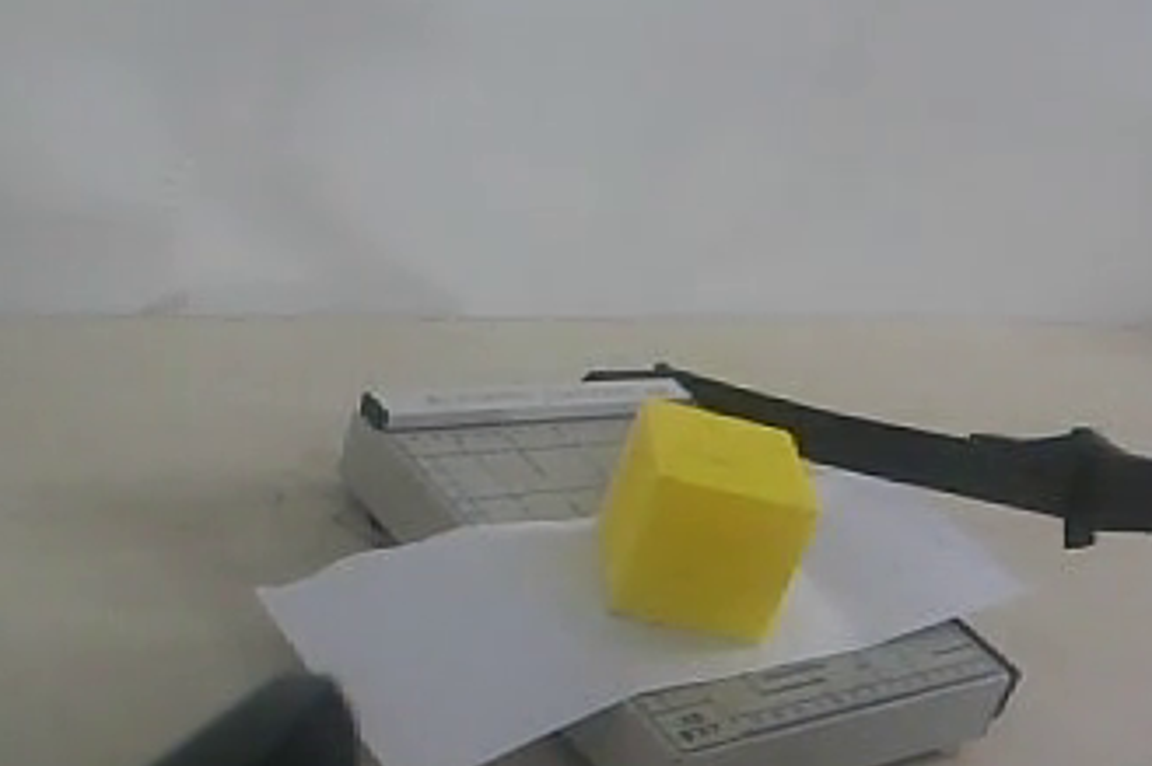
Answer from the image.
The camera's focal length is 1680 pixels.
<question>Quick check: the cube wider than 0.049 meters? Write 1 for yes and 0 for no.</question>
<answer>1</answer>
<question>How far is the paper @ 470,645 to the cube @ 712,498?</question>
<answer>Just about 0.097 meters.</answer>
